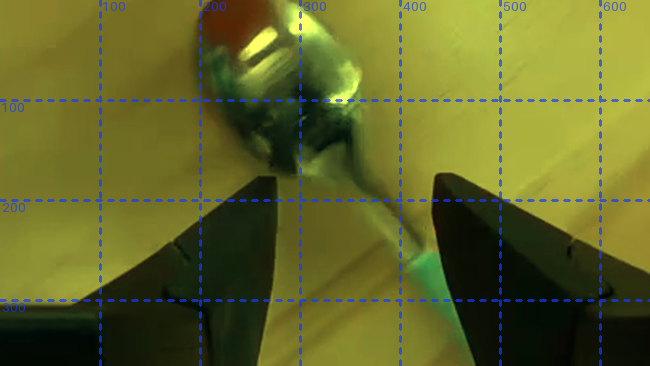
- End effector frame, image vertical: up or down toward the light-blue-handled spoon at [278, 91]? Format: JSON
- {"answer": "up"}
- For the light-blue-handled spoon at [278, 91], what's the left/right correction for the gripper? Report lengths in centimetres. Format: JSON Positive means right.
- {"right_cm": -1.8}
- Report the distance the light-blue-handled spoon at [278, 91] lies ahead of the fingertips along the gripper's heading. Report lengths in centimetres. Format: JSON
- {"answer_cm": 0.7}
